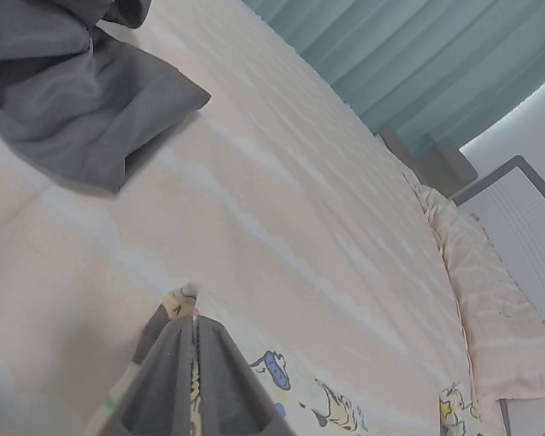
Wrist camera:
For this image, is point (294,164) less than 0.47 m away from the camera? yes
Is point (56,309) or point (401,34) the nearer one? point (56,309)
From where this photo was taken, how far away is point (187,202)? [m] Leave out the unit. 0.167
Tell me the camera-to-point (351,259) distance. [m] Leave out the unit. 0.306
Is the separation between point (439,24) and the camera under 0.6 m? no
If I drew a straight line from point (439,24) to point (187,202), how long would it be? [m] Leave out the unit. 1.440
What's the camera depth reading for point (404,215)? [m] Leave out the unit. 0.658
